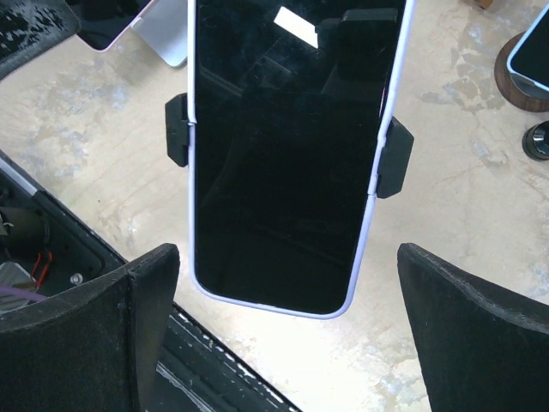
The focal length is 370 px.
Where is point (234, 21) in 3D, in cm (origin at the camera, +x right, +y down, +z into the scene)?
(-1.4, -6.4, 13.2)

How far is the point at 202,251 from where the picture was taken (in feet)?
0.542

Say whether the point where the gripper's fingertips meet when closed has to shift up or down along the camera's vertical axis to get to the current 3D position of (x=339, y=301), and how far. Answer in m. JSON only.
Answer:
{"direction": "down", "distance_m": 0.024}

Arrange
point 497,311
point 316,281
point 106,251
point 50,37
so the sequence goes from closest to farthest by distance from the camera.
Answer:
point 497,311
point 50,37
point 316,281
point 106,251

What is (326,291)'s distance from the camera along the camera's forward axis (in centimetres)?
16.0

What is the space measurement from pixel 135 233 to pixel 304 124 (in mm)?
371

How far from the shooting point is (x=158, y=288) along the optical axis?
0.417 ft

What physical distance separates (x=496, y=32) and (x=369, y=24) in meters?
0.386

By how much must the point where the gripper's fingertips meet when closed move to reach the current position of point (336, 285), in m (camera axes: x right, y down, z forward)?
(0.021, 0.016, 0.009)

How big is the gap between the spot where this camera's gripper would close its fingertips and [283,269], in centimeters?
1.5

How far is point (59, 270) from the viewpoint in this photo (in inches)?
18.02

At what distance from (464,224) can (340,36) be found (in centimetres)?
34.3

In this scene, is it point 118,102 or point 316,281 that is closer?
point 316,281

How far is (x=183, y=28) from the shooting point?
0.458 m

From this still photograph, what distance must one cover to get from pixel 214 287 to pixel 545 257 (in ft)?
1.279

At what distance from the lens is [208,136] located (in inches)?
5.77

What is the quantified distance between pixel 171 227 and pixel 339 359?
249 mm

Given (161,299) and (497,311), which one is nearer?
(497,311)

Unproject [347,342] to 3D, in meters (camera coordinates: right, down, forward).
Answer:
(0.083, 0.153, 0.413)

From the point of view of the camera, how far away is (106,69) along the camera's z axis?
478mm

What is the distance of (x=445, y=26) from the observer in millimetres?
422

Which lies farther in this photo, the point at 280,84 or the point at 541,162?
the point at 541,162

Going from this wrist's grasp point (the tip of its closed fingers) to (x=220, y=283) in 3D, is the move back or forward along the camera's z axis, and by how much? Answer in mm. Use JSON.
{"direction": "forward", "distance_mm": 20}

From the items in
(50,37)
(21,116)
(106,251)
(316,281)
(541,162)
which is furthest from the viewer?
(21,116)

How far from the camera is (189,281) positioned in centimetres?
44.3

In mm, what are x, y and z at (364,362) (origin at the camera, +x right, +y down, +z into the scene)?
(101, 175, 409)

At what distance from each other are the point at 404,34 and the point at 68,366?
0.129 meters
